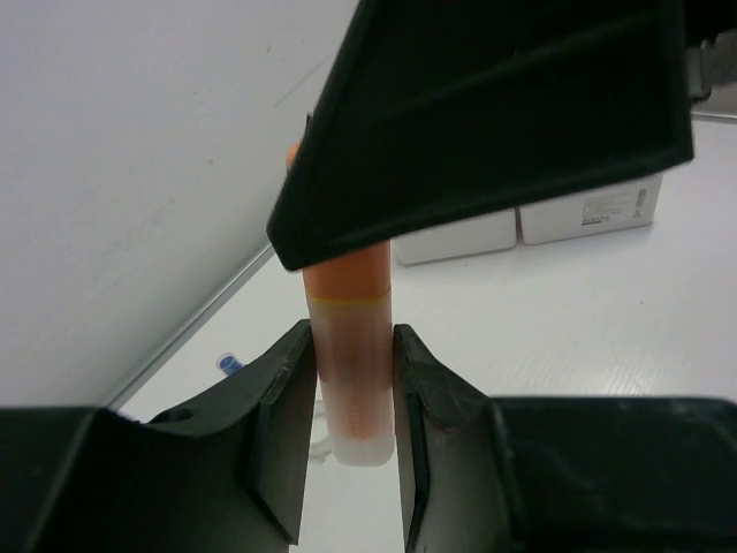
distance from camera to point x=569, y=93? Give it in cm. Approx. 7.9 cm
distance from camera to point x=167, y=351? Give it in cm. Approx. 61.7 cm
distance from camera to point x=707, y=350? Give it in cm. Approx. 39.3 cm
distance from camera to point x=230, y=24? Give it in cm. Approx. 58.3 cm
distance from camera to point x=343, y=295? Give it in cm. Approx. 12.3 cm
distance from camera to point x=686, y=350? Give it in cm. Approx. 39.8 cm
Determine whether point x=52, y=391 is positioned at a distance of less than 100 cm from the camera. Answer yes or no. Yes
